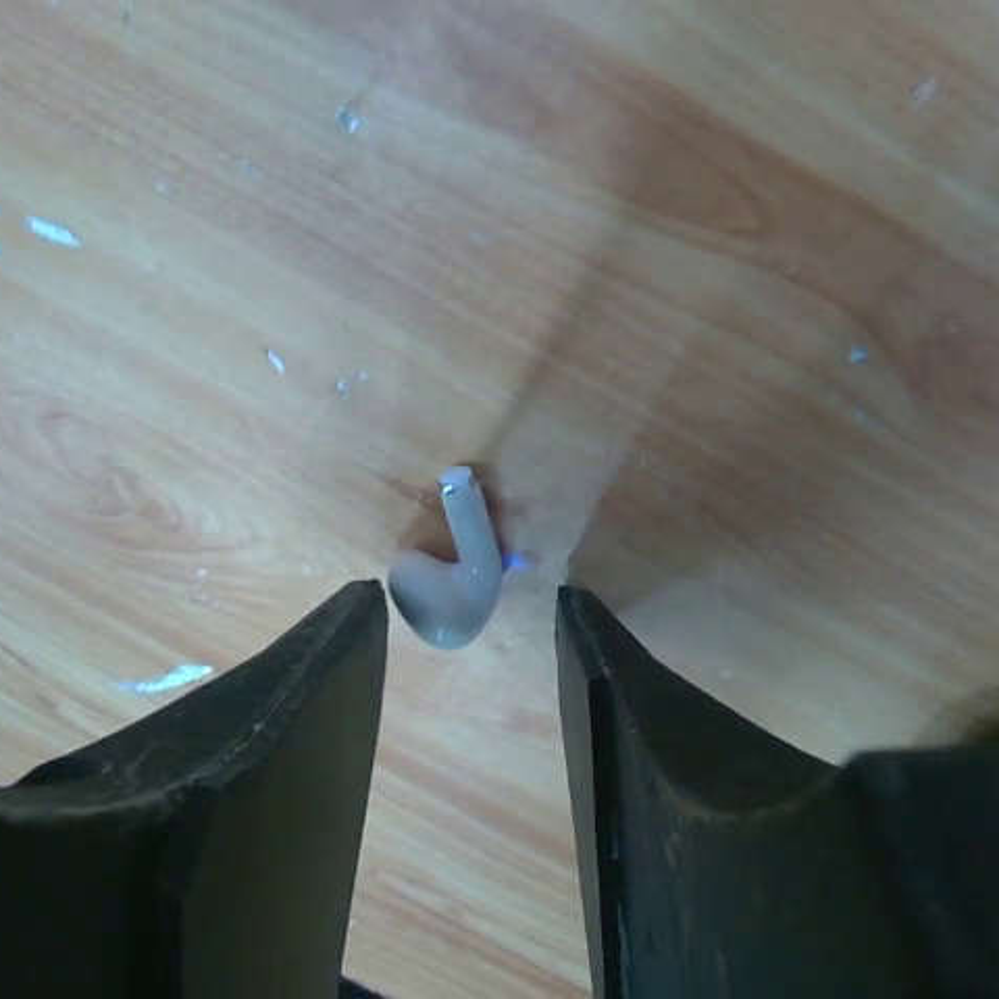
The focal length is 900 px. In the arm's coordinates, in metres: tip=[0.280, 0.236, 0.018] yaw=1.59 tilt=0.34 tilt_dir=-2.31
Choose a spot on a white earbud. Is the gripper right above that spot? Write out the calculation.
White earbud: at (442, 592)
Spot straight below the gripper: (478, 592)
Error right in the picture ≈ -0.007 m
Error up in the picture ≈ -0.002 m
Picture right, in the arm's axes = (cos(yaw), sin(yaw)) = (cos(1.59), sin(1.59)) = (-0.019, 1.000)
Picture up, in the arm's axes = (-sin(yaw), cos(yaw)) = (-1.000, -0.019)
Move = error right × picture right + error up × picture up = -0.007 × (-0.019, 1.000) + (-0.002) × (-1.000, -0.019) = (0.002, -0.007) m
Goal = tip + move = (0.280, 0.236) + (0.002, -0.007) = (0.282, 0.229) m
Distance to move = √(0.002² + (-0.007)²) = 0.007 m
Lined up (within 0.02 m)? 0.007 < 0.02, so yes
